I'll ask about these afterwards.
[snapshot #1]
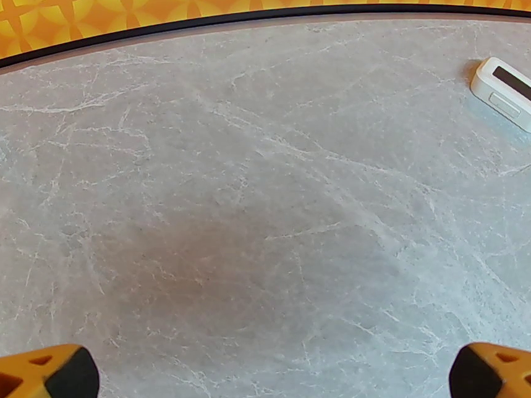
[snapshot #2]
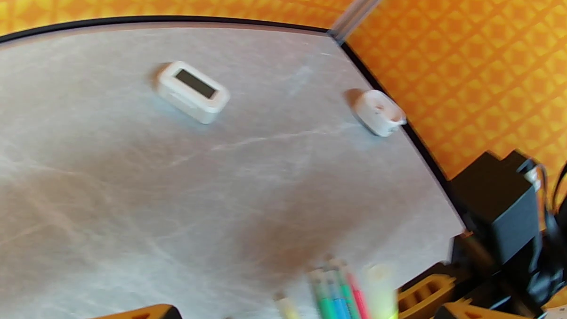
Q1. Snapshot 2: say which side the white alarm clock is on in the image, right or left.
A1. left

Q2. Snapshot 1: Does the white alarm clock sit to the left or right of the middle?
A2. right

